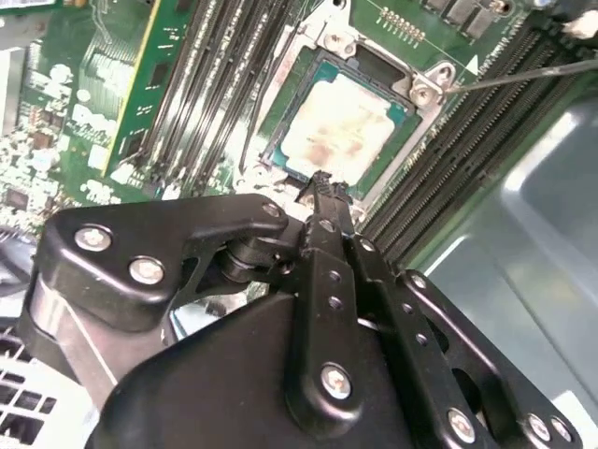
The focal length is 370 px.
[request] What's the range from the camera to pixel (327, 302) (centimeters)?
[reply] 8.1
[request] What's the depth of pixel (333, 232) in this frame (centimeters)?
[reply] 12.6
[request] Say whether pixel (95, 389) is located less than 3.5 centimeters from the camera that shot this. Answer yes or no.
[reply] No.
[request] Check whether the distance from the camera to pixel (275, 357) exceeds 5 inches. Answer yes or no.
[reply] No.
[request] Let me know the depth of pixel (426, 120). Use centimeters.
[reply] 17.5
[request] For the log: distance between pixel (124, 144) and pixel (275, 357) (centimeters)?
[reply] 12.3
